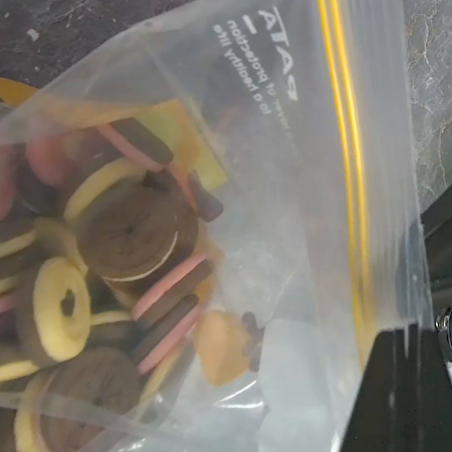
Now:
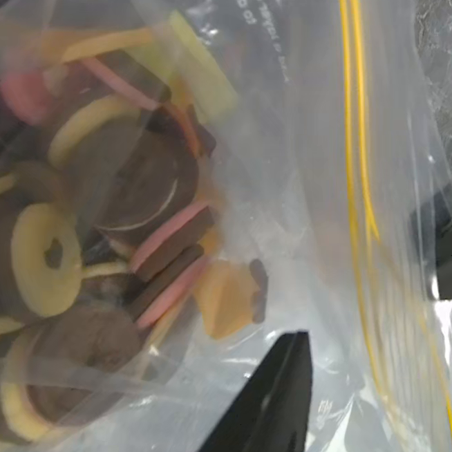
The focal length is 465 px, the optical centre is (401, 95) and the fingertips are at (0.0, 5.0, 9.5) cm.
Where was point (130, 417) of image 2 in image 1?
out of view
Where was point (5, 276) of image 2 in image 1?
[28, 324]
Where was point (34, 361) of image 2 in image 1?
[47, 402]
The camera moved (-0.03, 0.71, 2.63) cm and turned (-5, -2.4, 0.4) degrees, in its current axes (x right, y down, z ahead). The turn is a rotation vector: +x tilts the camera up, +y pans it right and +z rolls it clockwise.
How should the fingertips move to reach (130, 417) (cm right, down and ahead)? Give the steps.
Same point in image 1: out of view, so can't triangulate
Estimated depth ≈ 18.4 cm
Right of the camera ≈ -10.8 cm
Down from the camera ≈ 12.0 cm
From the fingertips = (right, down, depth) − fingertips = (-10.8, 12.0, 18.4) − (0.0, 5.0, 9.5) = (-10.8, 7.0, 8.9) cm
Between the fingers? no
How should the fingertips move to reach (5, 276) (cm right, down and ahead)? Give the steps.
Same point in image 1: (28, 324)
Lens distortion: small
Corrected for the turn = (28, 324) rotated by (5, 2.4, -0.4) degrees = (73, 272)
Shift in x = 73 − 5 = 68 px
Pixels from centre = 73 − 401 = -328 px
Depth = (focal length × move right − pixels from centre × move ahead) ÷ shift = (465 × (-0.03) − (-328) × 2.63) ÷ 68 = (-13.95 − (-862.64)) ÷ 68 = 848.69 ÷ 68 = 12.5 cm
Right of the camera ≈ -10.7 cm
Down from the camera ≈ 4.6 cm
From the fingertips = (right, down, depth) − fingertips = (-10.7, 4.6, 12.5) − (0.0, 5.0, 9.5) = (-10.7, -0.4, 3.0) cm
Between the fingers? no
